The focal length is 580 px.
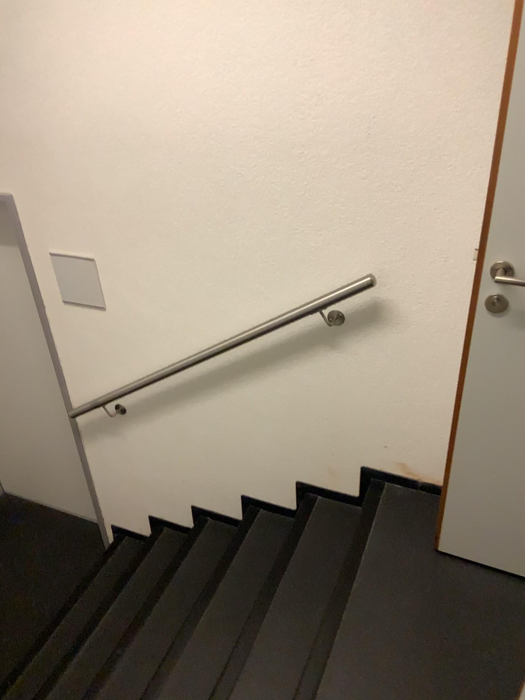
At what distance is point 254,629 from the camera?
6.58 feet

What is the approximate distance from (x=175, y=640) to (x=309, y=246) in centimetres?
148

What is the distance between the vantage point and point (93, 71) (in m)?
1.84

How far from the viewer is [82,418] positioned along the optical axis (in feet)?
8.91

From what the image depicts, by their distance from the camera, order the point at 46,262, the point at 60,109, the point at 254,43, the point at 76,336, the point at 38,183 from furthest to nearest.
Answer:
the point at 76,336 → the point at 46,262 → the point at 38,183 → the point at 60,109 → the point at 254,43

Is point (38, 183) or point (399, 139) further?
point (38, 183)

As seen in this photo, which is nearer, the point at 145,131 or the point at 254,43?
the point at 254,43

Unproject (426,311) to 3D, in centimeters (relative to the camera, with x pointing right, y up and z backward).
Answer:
(51, 10, -181)

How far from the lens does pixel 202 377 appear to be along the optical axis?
234 centimetres

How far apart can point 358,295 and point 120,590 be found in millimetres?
1799

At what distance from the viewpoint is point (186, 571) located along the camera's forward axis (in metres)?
2.49

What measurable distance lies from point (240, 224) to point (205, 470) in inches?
47.4

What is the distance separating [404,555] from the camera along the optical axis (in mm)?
1909

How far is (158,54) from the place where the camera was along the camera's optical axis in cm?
173

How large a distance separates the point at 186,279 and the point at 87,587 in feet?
5.60

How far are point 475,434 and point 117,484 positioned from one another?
192cm

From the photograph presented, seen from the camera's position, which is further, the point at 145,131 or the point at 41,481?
the point at 41,481

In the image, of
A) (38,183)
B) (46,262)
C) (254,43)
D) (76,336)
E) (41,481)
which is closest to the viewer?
(254,43)

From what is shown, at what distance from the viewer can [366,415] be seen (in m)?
2.10

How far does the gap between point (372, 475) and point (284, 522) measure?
0.48 m

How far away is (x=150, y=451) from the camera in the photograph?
2.70m

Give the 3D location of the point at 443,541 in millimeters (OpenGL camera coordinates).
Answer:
(586, -642, -1875)

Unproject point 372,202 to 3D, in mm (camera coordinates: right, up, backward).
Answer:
(323, 409, -1697)
